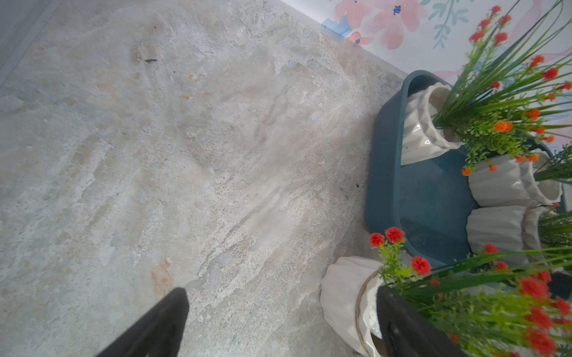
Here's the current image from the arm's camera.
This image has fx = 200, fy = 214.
(1) Please determine the vector pointing from the gripper's fingertips to the potted gypsophila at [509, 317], with components in millimetres along the camera axes (x right, y forward, z up).
Solution: [119, 9, -16]
